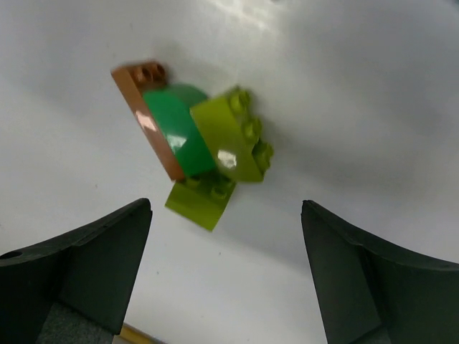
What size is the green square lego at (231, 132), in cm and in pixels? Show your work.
Real size: about 4.4 cm
Edges: (217, 97), (252, 181)
Apparent size = sqrt((252 - 217)^2 + (181 - 97)^2) = 91 px
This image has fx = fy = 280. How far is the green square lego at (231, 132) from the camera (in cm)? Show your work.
Depth = focal length * real size / apparent size = 280 * 4.4 / 91 = 13.5 cm
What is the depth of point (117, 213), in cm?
12.0
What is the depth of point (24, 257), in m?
0.073
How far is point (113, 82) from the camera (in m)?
0.168
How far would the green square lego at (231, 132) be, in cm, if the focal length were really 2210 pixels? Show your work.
Depth = focal length * real size / apparent size = 2210 * 4.4 / 91 = 106.9 cm
